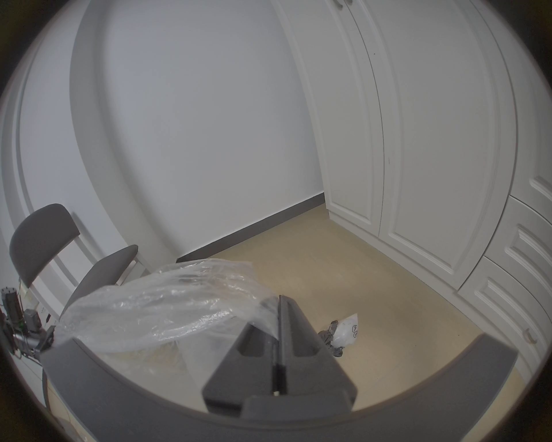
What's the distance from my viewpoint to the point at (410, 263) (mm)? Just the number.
457
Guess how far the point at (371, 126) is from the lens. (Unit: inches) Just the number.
15.5
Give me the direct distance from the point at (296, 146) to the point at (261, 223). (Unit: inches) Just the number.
22.2
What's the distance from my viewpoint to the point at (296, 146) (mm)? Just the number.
895
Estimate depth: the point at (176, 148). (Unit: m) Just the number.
0.654
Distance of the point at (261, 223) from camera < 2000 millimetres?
Yes
